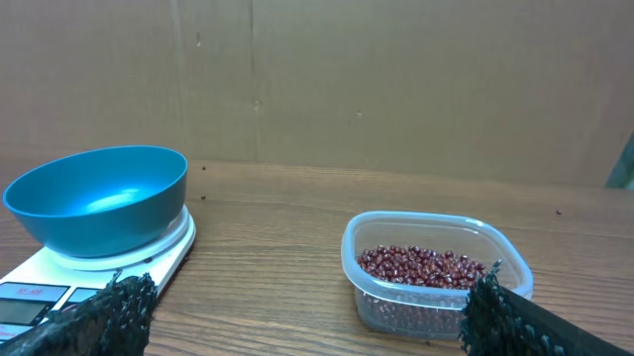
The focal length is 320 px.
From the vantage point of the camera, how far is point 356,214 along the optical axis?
1.574 ft

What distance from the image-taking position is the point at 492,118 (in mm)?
562

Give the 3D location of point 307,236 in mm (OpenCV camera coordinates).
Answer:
(-9, 80, 425)

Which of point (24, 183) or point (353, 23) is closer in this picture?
point (24, 183)

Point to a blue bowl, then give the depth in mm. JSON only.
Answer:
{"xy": [100, 199], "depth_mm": 401}

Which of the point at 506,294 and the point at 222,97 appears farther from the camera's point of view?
the point at 222,97

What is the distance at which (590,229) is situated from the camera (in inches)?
18.06

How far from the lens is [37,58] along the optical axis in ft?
1.970

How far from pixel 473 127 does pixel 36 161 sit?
82.7 cm

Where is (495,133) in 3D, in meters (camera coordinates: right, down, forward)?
(0.325, -0.078, 0.572)

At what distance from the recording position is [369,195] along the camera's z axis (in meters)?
0.533

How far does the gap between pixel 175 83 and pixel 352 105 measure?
0.328m

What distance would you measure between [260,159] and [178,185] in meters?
0.308

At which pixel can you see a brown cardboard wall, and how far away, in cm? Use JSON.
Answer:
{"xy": [396, 79], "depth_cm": 55.3}

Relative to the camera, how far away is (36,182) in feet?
1.124

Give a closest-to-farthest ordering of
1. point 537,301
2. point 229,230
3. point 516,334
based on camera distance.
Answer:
point 516,334
point 537,301
point 229,230

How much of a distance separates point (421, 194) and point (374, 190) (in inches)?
3.08

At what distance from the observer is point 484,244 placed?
326mm

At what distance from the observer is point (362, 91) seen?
1.859 feet

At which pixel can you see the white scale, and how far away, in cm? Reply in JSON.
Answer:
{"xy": [40, 291], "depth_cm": 30.0}

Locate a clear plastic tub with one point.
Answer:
[431, 298]
